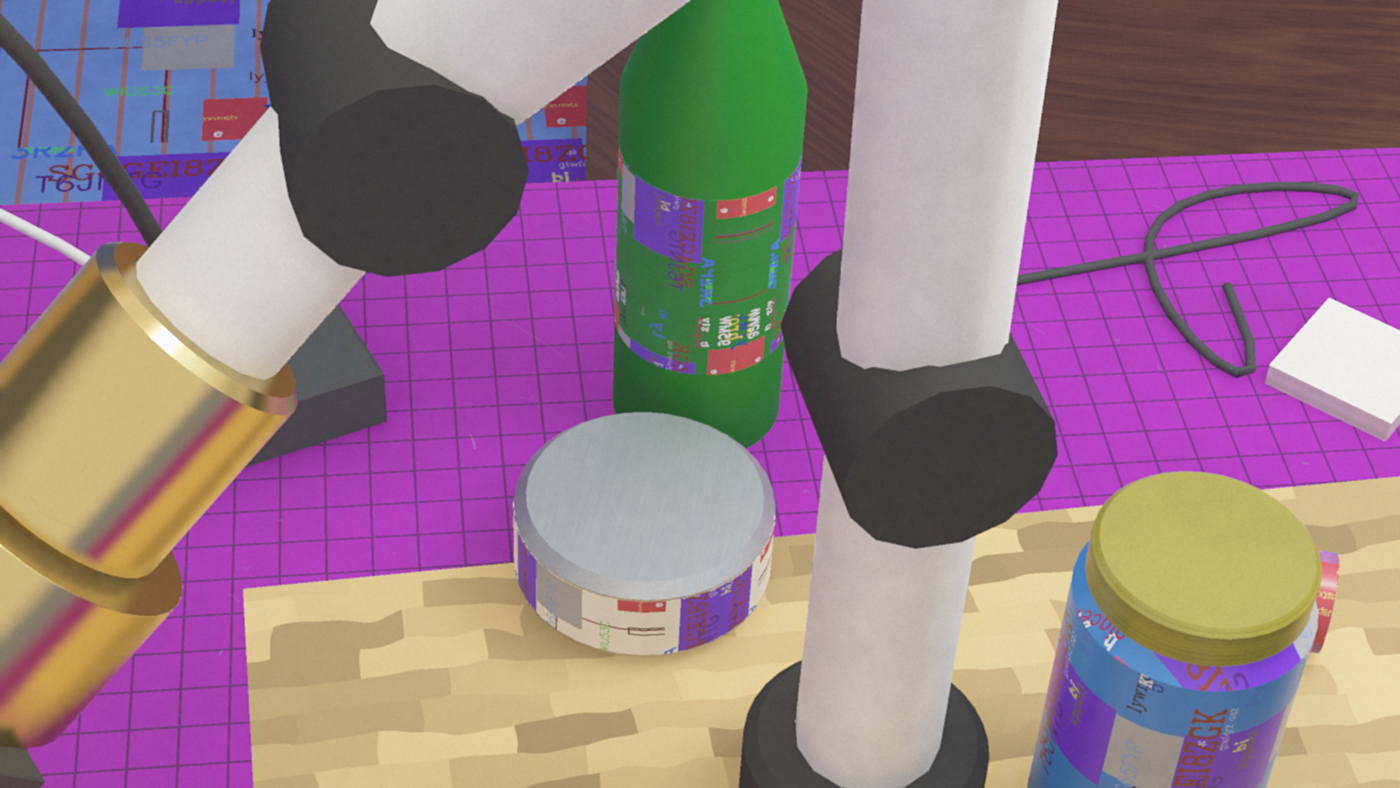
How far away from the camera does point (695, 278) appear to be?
2.625 feet

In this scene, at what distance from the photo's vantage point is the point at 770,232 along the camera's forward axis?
2.614 feet

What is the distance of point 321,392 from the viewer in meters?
0.837

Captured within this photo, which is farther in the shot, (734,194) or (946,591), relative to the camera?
(734,194)

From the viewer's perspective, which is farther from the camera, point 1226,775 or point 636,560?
point 636,560

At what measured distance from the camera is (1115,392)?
2.923 ft

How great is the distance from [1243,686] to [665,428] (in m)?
0.234

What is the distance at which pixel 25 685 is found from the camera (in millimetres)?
589

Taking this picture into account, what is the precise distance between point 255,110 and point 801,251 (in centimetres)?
156.7

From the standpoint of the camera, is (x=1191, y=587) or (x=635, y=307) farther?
(x=635, y=307)

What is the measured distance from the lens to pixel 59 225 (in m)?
0.934

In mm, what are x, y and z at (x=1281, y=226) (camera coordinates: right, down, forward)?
(228, -66, 960)

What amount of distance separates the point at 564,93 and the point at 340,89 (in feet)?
6.305

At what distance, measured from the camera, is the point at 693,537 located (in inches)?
30.70

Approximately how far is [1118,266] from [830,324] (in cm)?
34.7

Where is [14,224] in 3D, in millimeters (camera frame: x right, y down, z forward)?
(-231, -57, 826)

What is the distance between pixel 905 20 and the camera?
53.2 centimetres
